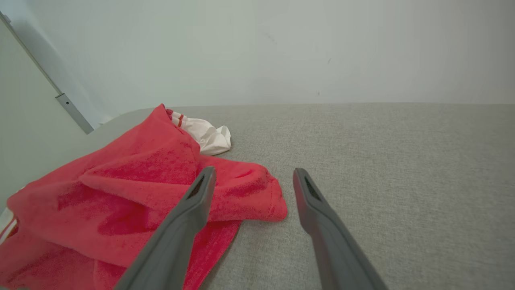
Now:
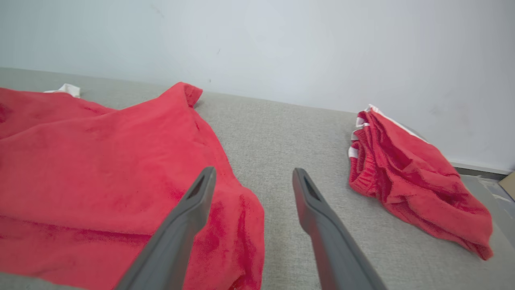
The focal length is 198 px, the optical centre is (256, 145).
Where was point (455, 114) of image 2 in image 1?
out of view
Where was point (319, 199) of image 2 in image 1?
on the gripper
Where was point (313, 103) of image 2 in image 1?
[455, 101]
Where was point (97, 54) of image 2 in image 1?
[214, 84]
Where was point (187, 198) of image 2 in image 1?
on the gripper
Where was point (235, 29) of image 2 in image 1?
[348, 32]
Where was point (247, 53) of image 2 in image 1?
[362, 54]
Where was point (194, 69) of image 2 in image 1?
[301, 83]
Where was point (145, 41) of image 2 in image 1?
[255, 65]
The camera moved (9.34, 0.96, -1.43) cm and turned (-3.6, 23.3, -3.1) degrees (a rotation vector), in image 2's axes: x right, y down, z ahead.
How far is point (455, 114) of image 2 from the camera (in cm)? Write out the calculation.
Same point in image 1: out of view, so can't triangulate
Depth ≈ 61.8 cm
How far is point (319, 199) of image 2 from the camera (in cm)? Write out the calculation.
Same point in image 1: it moves with the camera, so can't triangulate
Depth ≈ 8.7 cm
